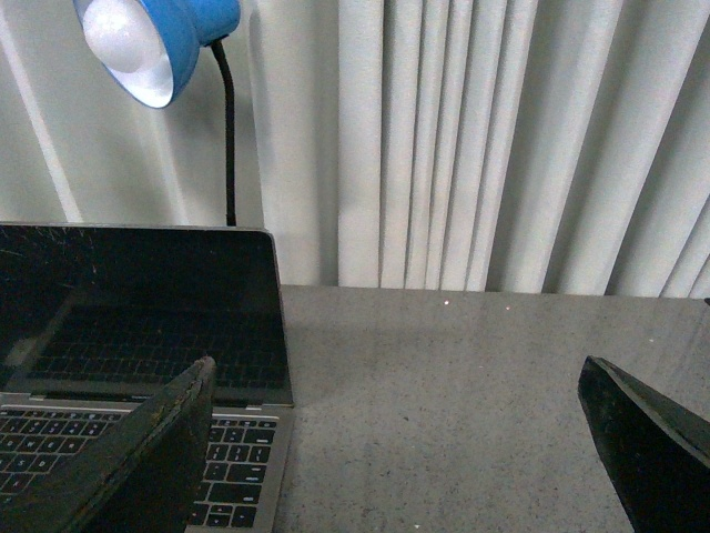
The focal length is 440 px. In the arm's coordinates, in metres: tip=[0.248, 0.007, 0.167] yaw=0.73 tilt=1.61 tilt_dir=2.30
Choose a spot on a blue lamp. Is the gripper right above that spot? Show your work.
Blue lamp: pixel (146, 41)
Spot straight below the gripper: below the picture
Gap right in the picture ≈ -0.174 m
Gap up in the picture ≈ 0.317 m
Picture right, in the arm's axes = (cos(yaw), sin(yaw)) = (cos(0.73), sin(0.73)) = (0.745, 0.667)
Picture up, in the arm's axes = (-sin(yaw), cos(yaw)) = (-0.667, 0.745)
Move = gap right × picture right + gap up × picture up = -0.174 × (0.745, 0.667) + 0.317 × (-0.667, 0.745) = (-0.341, 0.120) m
Goal = tip + move = (0.248, 0.007) + (-0.341, 0.120) = (-0.093, 0.127) m
Distance to move = √((-0.341)² + 0.120²) = 0.361 m
Lined up (within 0.02 m)? 0.361 ≥ 0.02, so no
